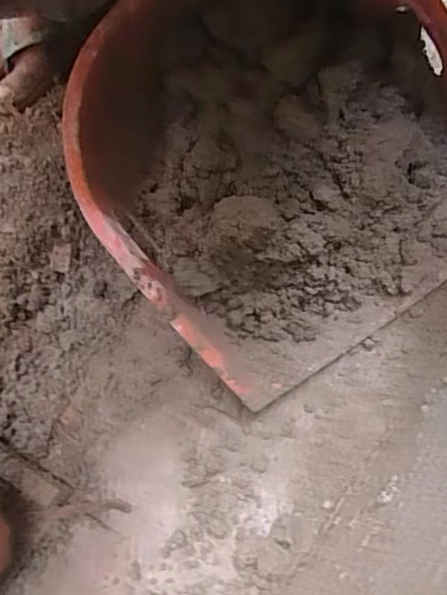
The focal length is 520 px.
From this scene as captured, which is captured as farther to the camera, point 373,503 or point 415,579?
point 373,503

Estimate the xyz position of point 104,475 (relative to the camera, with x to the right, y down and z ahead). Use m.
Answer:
(-0.125, 0.189, 0.565)

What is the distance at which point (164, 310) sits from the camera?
524 millimetres

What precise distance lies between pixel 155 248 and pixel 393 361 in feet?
0.936

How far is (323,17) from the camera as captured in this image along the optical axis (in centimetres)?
52.9

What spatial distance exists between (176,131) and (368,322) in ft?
0.960

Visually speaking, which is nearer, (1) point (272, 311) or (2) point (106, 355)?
(1) point (272, 311)

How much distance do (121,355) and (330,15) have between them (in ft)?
1.380

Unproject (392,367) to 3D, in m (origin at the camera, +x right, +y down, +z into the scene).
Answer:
(0.183, 0.076, 0.550)

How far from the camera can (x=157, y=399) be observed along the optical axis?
0.578 metres

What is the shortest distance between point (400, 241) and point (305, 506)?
29.7 centimetres

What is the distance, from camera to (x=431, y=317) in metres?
0.556

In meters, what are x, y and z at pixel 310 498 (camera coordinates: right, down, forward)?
(0.090, 0.208, 0.531)

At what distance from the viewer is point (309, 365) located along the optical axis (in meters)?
0.544

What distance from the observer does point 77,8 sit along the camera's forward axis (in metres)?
0.654

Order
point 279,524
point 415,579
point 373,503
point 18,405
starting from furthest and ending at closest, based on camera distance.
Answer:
point 18,405, point 279,524, point 373,503, point 415,579

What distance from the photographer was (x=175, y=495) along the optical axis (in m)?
0.552

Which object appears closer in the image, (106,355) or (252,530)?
(252,530)

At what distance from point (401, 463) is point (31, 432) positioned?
387 mm

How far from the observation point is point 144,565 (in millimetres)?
541

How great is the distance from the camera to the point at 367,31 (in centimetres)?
52.6

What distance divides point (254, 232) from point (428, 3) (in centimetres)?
30.4

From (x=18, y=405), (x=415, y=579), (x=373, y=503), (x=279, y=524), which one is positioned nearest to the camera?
(x=415, y=579)
